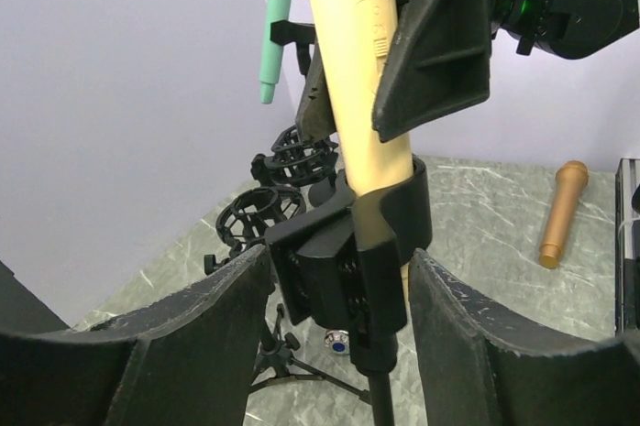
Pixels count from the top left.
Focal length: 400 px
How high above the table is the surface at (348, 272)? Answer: about 320 millimetres
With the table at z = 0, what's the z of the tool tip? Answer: about 320 millimetres
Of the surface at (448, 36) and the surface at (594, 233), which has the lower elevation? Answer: the surface at (594, 233)
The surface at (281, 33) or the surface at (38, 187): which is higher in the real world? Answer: the surface at (281, 33)
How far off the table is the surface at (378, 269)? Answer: about 322 millimetres
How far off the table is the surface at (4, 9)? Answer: about 407 millimetres
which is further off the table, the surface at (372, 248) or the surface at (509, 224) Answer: the surface at (372, 248)
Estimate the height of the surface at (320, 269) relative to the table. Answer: about 322 millimetres
